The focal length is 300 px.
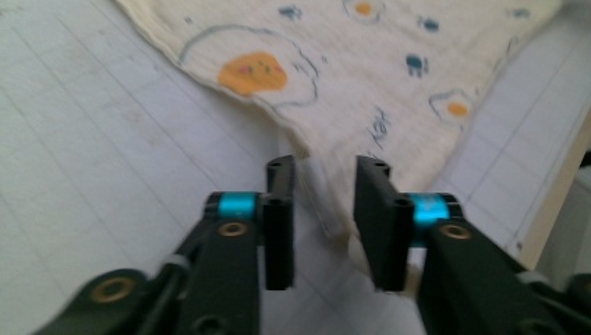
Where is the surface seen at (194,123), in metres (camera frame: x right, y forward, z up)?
(-0.046, 0.138, 0.020)

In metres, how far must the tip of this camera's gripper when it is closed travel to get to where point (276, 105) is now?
0.044

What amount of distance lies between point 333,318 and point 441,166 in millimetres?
83

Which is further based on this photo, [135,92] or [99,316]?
[135,92]

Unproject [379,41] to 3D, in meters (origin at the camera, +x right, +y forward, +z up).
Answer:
(0.053, 0.188, 0.078)

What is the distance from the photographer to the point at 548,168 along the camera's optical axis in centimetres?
15.8

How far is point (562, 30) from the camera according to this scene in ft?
0.771

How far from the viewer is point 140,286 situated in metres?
0.054

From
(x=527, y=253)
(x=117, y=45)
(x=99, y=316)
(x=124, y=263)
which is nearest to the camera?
(x=99, y=316)

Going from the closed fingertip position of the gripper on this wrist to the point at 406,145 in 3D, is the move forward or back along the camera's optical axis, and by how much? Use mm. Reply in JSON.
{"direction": "forward", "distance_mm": 28}

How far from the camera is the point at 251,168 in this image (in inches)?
5.14

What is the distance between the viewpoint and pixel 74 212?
0.110m

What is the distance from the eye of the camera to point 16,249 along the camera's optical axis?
10.1 centimetres

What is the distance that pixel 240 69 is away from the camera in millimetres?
155

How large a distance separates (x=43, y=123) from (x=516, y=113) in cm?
24.1

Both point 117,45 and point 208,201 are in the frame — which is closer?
point 208,201

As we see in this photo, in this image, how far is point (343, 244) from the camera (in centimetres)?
10.5

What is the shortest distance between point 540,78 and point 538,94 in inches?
0.67

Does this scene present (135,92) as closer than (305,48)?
Yes

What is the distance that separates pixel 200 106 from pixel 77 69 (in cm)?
6.3

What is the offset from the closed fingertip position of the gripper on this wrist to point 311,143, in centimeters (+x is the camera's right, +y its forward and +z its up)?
(-0.4, 0.3, 1.5)

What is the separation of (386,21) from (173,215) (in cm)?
18.0

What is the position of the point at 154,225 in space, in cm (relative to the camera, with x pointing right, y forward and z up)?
(-5.2, 11.2, -2.2)

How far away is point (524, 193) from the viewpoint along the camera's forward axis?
5.75 inches

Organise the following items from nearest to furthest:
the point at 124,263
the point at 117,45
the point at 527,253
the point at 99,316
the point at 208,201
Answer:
1. the point at 99,316
2. the point at 208,201
3. the point at 124,263
4. the point at 527,253
5. the point at 117,45

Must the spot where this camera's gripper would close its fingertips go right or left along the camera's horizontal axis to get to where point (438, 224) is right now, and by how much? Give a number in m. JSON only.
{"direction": "right", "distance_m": 0.024}

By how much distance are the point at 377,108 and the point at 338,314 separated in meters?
0.100
